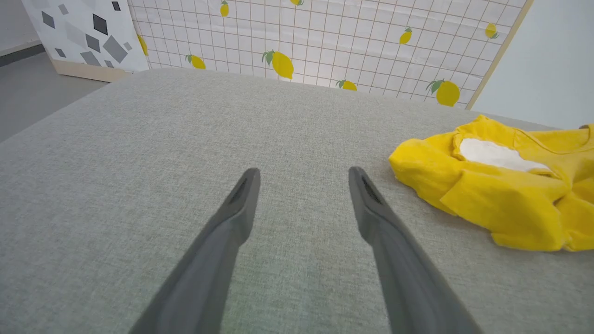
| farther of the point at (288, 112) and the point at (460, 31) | point at (460, 31) |
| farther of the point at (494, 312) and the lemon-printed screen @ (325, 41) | lemon-printed screen @ (325, 41) |
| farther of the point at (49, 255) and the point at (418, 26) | point at (418, 26) |
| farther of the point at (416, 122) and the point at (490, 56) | point at (490, 56) |
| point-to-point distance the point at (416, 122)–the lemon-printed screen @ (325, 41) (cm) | 58.6 |
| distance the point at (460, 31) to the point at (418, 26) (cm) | 11.8 |
